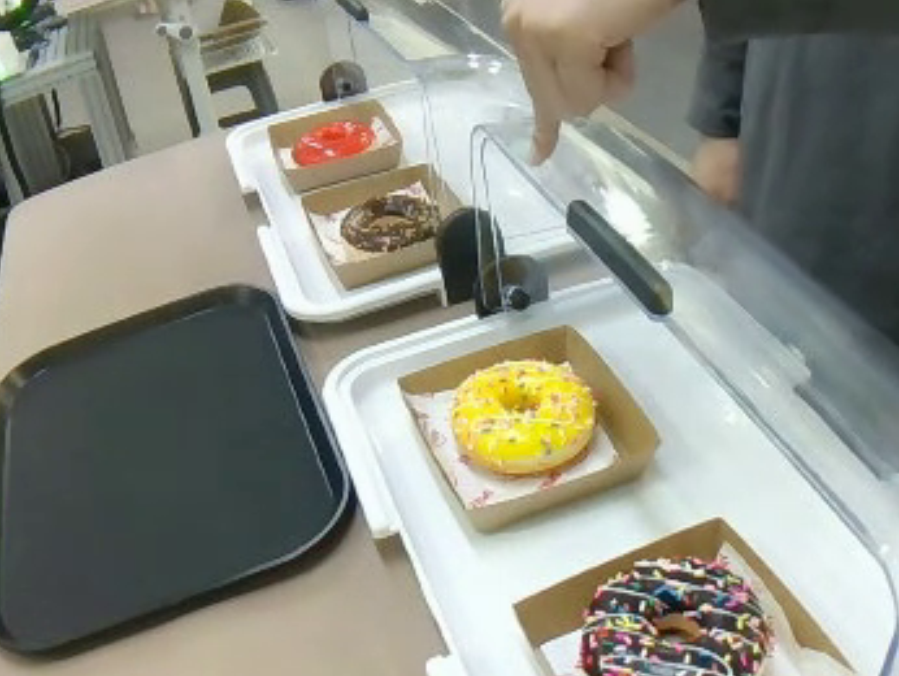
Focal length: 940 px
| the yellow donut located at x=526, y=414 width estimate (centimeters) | 8.8 |
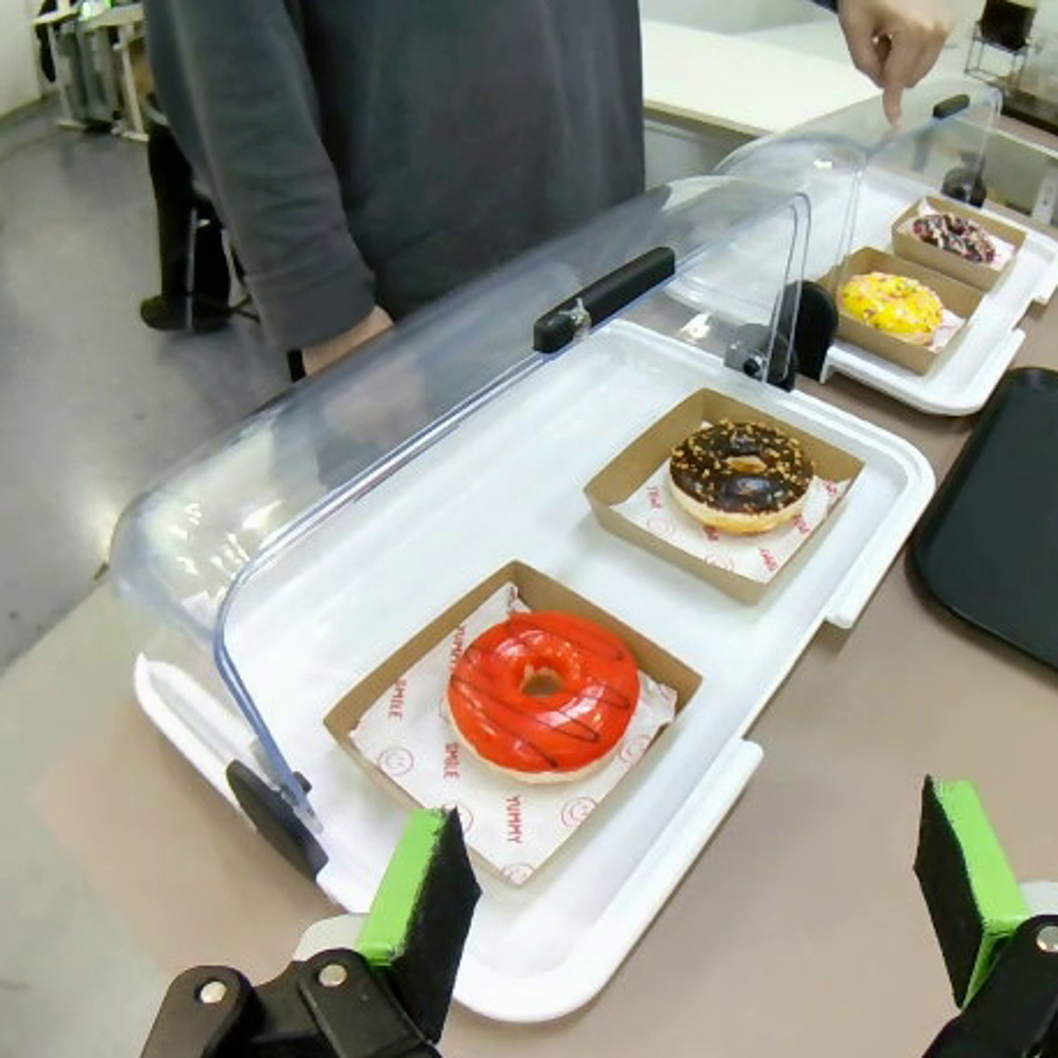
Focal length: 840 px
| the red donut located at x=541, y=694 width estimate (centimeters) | 8.9 |
